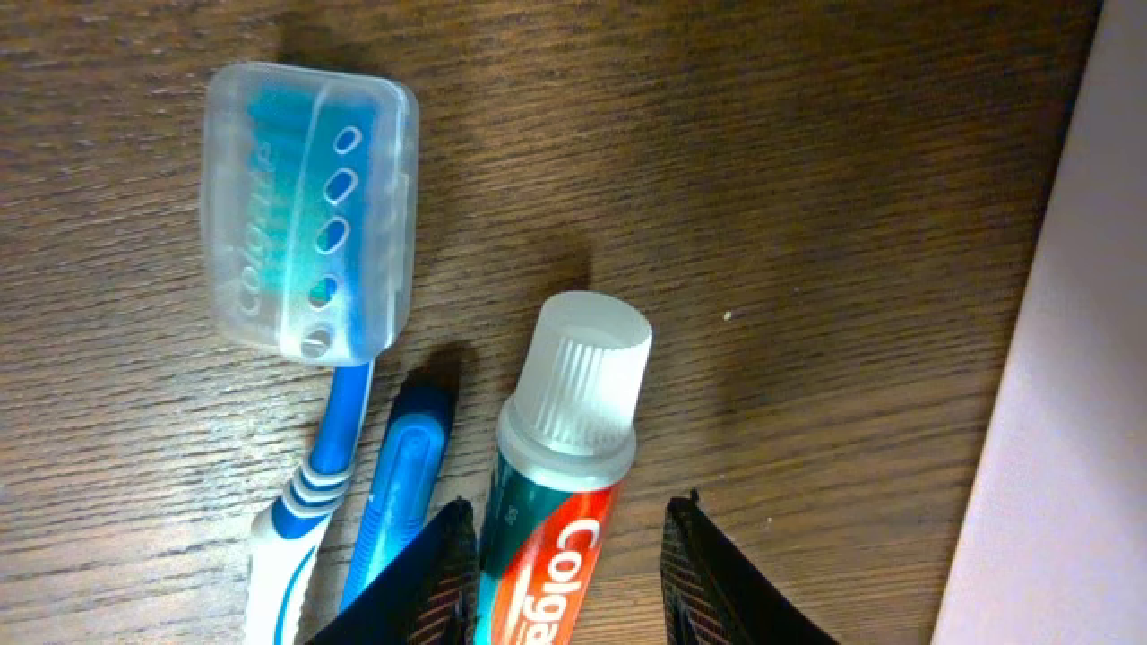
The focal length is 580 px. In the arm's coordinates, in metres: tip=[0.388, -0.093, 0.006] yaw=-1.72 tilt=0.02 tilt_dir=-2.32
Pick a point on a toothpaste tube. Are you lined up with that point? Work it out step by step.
Toothpaste tube: at (567, 439)
Going straight down, the gripper lands at: (569, 463)
Gap right in the image ≈ 0.000 m
Gap up in the image ≈ 0.025 m
Image right, in the arm's axes = (cos(yaw), sin(yaw)) = (cos(-1.72), sin(-1.72)) = (-0.149, -0.989)
Image up, in the arm's axes = (-sin(yaw), cos(yaw)) = (0.989, -0.149)
Move = gap right × image right + gap up × image up = 0.000 × (-0.149, -0.989) + 0.025 × (0.989, -0.149) = (0.025, -0.004) m
Goal = tip + move = (0.388, -0.093) + (0.025, -0.004) = (0.413, -0.097) m
Length of the move = √(0.025² + (-0.004)²) = 0.025 m
Lined up (within 0.02 m)? 0.025 ≥ 0.02, so no
